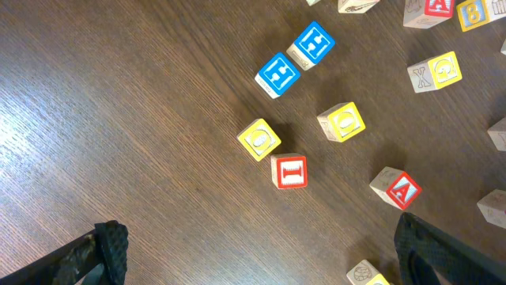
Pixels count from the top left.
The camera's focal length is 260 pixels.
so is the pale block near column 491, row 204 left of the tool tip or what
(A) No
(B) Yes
A
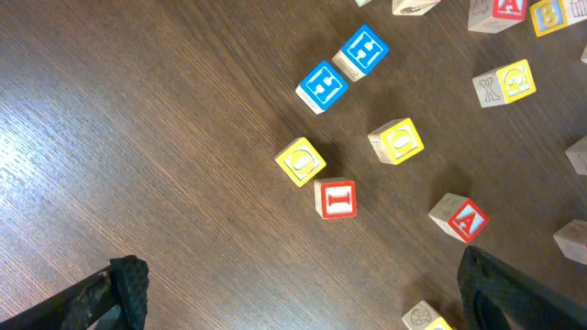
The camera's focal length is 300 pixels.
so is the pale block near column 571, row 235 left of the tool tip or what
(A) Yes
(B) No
B
